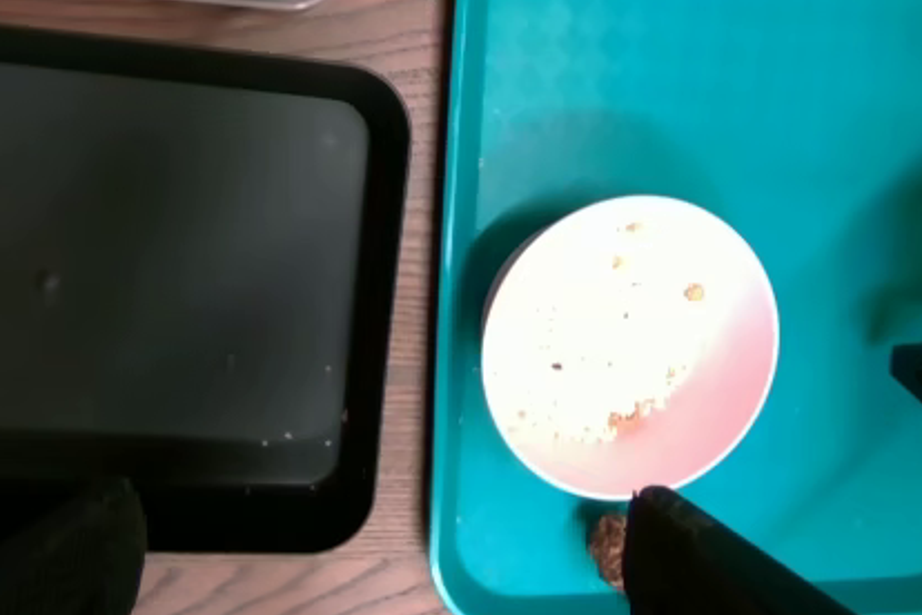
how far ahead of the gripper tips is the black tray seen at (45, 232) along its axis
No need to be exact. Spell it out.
nineteen centimetres
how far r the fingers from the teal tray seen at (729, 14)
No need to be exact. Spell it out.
thirty centimetres
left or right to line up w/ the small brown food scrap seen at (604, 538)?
right
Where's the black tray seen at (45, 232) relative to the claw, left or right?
left
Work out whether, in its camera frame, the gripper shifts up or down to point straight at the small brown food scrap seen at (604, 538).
down
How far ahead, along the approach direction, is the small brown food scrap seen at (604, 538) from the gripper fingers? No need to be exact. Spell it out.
sixteen centimetres
